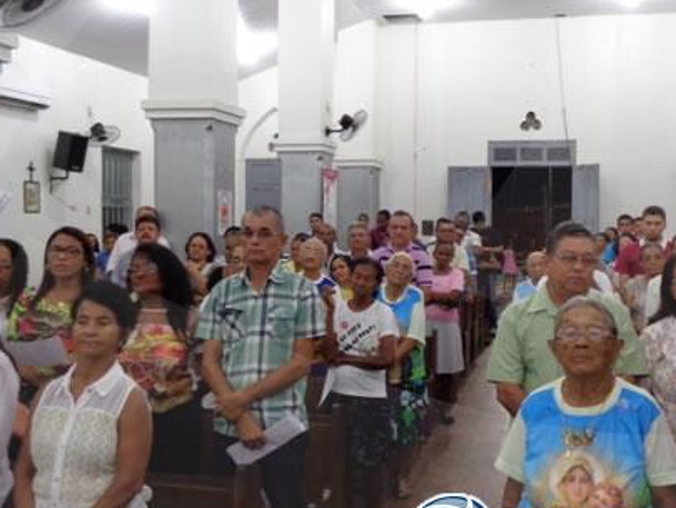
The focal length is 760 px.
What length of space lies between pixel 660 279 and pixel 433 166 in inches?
248

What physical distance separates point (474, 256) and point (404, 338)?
112 inches

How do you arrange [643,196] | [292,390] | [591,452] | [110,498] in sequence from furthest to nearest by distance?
1. [643,196]
2. [292,390]
3. [110,498]
4. [591,452]

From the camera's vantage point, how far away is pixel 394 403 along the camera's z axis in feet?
7.00

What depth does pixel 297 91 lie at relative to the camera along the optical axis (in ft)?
19.5

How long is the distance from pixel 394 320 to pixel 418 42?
5.71 meters

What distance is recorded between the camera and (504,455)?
3.35 feet

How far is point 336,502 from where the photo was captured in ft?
5.86

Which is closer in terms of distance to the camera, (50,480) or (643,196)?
(50,480)

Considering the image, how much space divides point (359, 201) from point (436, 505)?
244 inches

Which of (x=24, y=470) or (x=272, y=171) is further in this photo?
(x=272, y=171)

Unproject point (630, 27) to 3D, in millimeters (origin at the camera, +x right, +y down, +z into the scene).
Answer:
(2358, -1826, 6083)

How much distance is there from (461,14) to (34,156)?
296 centimetres

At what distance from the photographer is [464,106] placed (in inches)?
295

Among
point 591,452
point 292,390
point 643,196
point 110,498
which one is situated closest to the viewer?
point 591,452

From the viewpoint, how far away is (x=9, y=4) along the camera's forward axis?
2367 mm

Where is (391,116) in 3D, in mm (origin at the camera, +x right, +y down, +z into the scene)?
(544, -1400, 7726)

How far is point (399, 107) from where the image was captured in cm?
769

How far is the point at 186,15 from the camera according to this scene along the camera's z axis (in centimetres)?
388

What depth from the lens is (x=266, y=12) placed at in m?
6.01

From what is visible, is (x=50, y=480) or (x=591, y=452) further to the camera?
(x=50, y=480)

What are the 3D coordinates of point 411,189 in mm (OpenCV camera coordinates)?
(755, -661, 7816)

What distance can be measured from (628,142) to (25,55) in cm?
526
